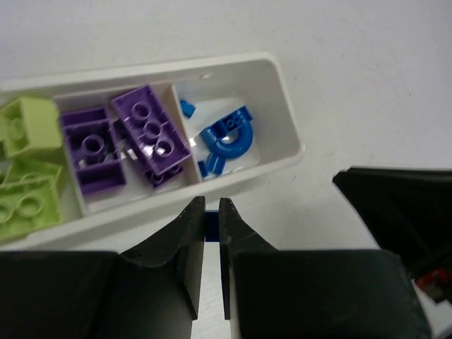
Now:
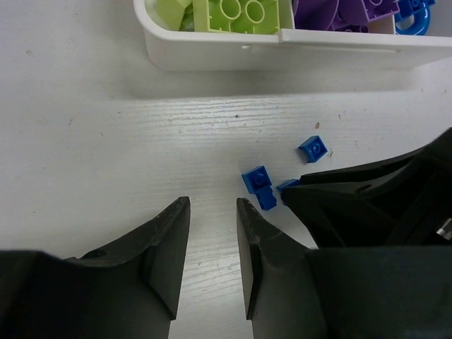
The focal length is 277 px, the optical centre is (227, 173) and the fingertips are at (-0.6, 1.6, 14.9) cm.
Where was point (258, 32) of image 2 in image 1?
[39, 221]
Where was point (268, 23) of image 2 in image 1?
[47, 209]
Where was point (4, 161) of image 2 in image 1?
out of view
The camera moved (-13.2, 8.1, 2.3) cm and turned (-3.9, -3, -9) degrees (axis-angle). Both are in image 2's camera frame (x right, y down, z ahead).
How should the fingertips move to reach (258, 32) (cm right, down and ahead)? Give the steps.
In image 1: (39, 221)
Lens distortion: small
Without the rotation = (39, 221) rotated by (3.9, 3, 9) degrees = (57, 173)
Parallax in x = 57 - 258 = -201 px
Pixels from centre = 57 - 227 = -170 px
Depth = (focal length * move right - pixels from centre * move ahead) / parallax = (277 * (-13.2) - (-170) * 2.3) / (-201) = (-3656.4 - (-391)) / (-201) = -3265.4 / (-201) = 16.2 cm
Right of the camera = (x - centre x) * depth / focal length = (258 - 227) * 16.2 / 277 = 1.8 cm
Down from the camera = (y - centre y) * depth / focal length = (32 - 173) * 16.2 / 277 = -8.2 cm
From the fingertips = (right, down, depth) - fingertips = (1.8, -8.2, 16.2) - (-0.6, 1.6, 14.9) = (2.4, -9.8, 1.3) cm
Between the fingers? no
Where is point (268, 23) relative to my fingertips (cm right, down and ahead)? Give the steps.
In image 1: (47, 209)
Lens distortion: small
Without the rotation = (47, 209) rotated by (3.9, 3, 9) degrees = (66, 163)
Parallax in x = 66 - 268 = -202 px
Pixels from centre = 66 - 227 = -161 px
Depth = (focal length * move right - pixels from centre * move ahead) / parallax = (277 * (-13.2) - (-161) * 2.3) / (-202) = (-3656.4 - (-370.3)) / (-202) = -3286.1 / (-202) = 16.3 cm
Right of the camera = (x - centre x) * depth / focal length = (268 - 227) * 16.3 / 277 = 2.4 cm
Down from the camera = (y - centre y) * depth / focal length = (23 - 173) * 16.3 / 277 = -8.8 cm
From the fingertips = (right, down, depth) - fingertips = (2.4, -8.8, 16.3) - (-0.6, 1.6, 14.9) = (3.0, -10.4, 1.4) cm
Between the fingers? no
